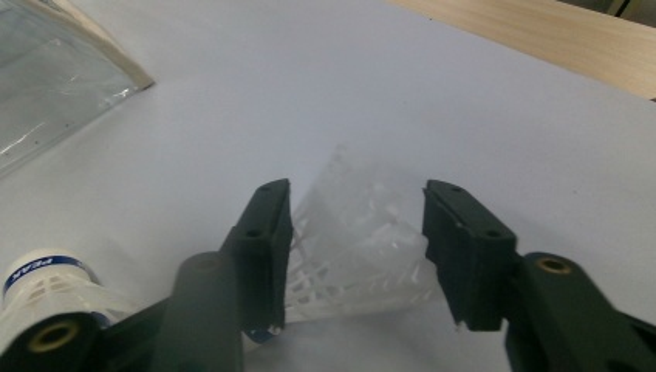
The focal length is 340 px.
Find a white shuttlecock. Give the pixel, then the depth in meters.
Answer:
[359,256], 0.122 meters

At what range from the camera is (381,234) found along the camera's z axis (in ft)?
0.424

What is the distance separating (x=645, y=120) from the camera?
16.0cm

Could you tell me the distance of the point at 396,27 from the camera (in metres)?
0.220

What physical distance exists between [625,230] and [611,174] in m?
0.027

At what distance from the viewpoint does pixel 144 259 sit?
0.482 feet

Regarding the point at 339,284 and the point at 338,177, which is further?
the point at 338,177

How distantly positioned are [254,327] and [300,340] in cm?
5.3

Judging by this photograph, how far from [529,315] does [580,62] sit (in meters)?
0.225

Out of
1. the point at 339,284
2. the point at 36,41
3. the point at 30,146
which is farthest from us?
the point at 36,41

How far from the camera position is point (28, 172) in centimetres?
18.3

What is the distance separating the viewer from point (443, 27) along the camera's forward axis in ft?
0.709

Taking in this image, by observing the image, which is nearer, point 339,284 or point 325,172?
point 339,284

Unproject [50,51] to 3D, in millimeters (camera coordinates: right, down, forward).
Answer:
(-204, -98, 245)

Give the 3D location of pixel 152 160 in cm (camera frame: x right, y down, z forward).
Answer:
(-9.4, -1.3, 17.9)

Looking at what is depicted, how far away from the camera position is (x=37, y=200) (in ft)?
0.563

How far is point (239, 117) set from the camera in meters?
0.190

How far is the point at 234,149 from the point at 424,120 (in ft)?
0.331
